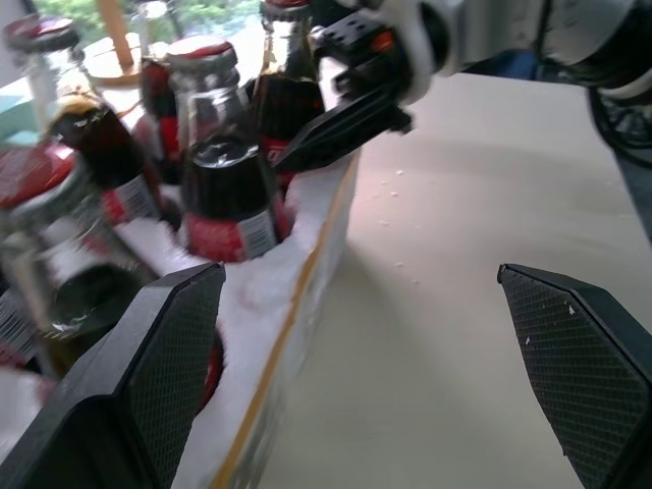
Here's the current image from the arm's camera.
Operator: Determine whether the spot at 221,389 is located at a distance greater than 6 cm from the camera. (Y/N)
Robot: Y
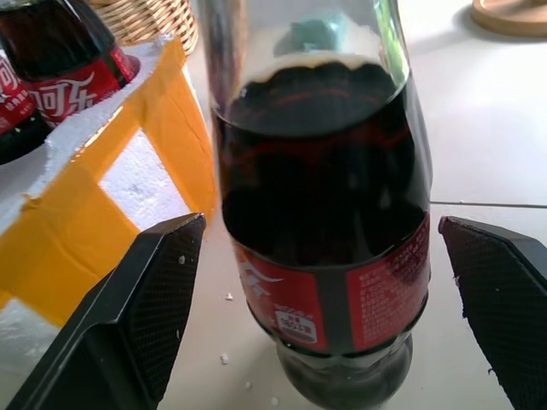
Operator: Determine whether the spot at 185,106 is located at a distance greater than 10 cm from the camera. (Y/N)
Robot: Y
